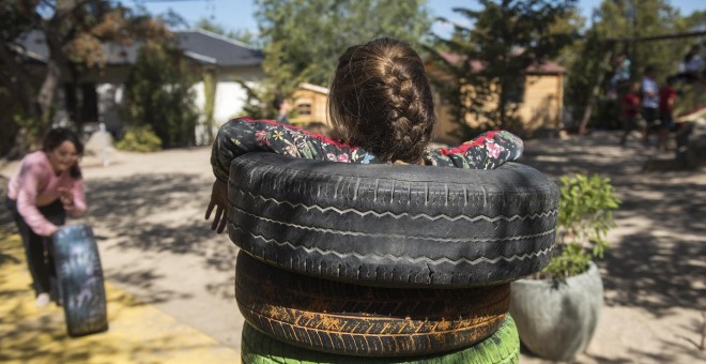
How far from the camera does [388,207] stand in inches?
56.4

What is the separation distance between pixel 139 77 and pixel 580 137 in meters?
15.0

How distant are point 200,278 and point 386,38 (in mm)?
4328

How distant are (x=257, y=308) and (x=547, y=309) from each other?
2531 mm

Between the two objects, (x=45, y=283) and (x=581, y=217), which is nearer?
(x=581, y=217)

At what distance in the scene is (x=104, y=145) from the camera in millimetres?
16094

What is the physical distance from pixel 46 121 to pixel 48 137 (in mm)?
14149

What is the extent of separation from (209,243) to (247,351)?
5.24m

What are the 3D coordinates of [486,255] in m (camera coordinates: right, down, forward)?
(0.35, 0.19, 1.52)

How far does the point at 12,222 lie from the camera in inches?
325

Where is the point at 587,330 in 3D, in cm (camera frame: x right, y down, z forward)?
(152, 96, 379)

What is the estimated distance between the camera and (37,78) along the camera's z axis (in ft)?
71.3

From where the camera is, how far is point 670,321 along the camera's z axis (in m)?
4.22

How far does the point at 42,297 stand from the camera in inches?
188

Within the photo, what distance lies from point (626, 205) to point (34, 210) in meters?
7.29

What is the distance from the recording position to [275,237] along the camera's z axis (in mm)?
1539

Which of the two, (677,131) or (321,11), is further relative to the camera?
(321,11)

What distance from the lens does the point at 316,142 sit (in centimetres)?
174

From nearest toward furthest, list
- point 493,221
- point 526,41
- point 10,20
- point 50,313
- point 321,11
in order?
point 493,221
point 50,313
point 526,41
point 10,20
point 321,11

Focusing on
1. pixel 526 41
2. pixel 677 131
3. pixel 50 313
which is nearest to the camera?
pixel 50 313

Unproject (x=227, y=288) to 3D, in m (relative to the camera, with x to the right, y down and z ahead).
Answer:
(-1.14, 0.96, 5.29)

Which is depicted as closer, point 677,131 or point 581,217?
point 581,217

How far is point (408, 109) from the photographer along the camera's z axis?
167cm
